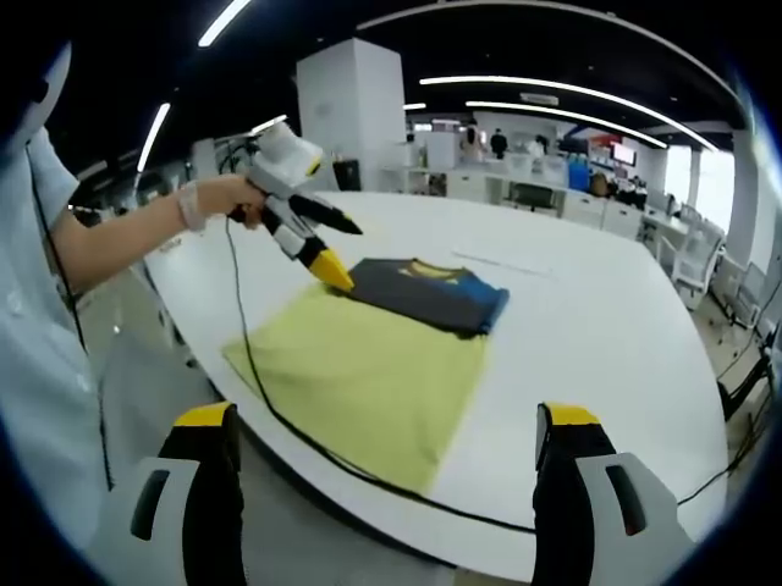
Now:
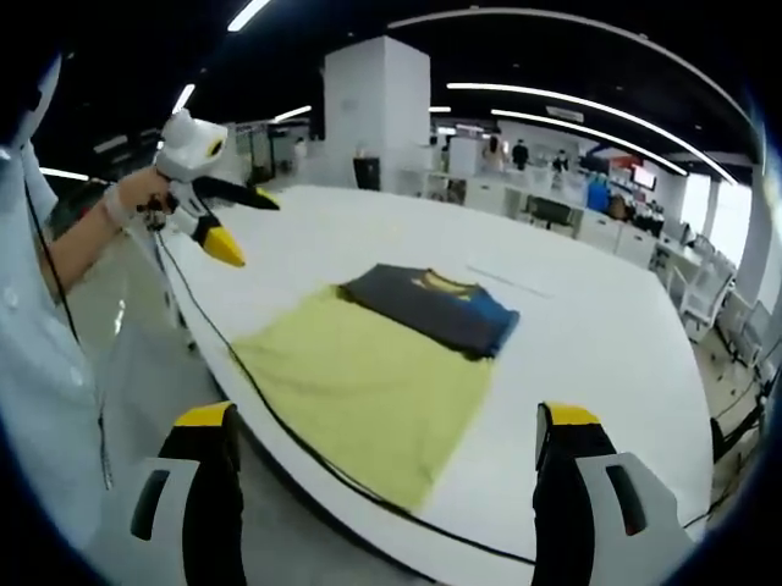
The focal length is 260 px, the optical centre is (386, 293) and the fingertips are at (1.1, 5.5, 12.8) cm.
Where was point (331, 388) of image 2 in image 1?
[328, 379]
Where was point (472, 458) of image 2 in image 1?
[474, 435]
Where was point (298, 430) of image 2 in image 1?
[299, 424]
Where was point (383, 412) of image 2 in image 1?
[380, 397]
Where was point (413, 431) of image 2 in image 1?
[411, 413]
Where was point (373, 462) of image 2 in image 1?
[375, 448]
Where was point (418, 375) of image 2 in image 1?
[412, 359]
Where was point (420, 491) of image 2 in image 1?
[425, 473]
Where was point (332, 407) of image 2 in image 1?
[331, 397]
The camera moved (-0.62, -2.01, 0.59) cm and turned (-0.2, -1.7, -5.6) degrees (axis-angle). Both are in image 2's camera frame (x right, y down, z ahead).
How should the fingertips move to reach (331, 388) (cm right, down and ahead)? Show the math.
Match in image 1: (328, 379)
Lens distortion: too large to triangulate
Estimated depth ≈ 32.4 cm
Right of the camera ≈ -7.4 cm
Down from the camera ≈ 12.8 cm
Offset = (right, down, depth) − fingertips = (-7.4, 12.8, 32.4) − (1.1, 5.5, 12.8) = (-8.5, 7.3, 19.6) cm
If I closed now, would that point be between the fingertips? no
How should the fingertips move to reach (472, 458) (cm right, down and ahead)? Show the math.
Match in image 1: (474, 435)
Lens distortion: too large to triangulate
Estimated depth ≈ 23.6 cm
Right of the camera ≈ 9.5 cm
Down from the camera ≈ 18.5 cm
Offset = (right, down, depth) − fingertips = (9.5, 18.5, 23.6) − (1.1, 5.5, 12.8) = (8.4, 13.0, 10.8) cm
If I closed now, would that point be between the fingertips? no
